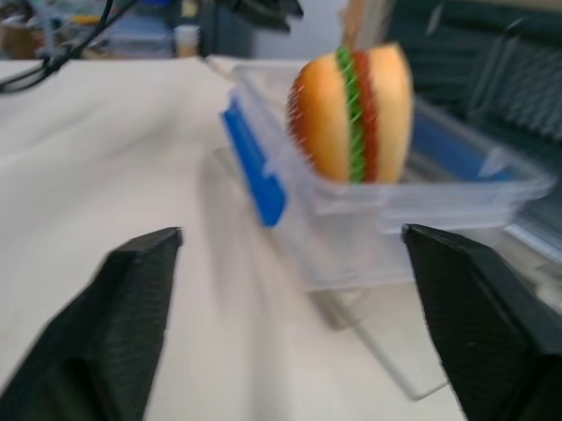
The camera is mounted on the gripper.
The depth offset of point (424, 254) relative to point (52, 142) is -11 inches.
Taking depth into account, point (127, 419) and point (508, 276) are 3 inches apart.
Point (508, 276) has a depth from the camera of 3 inches.
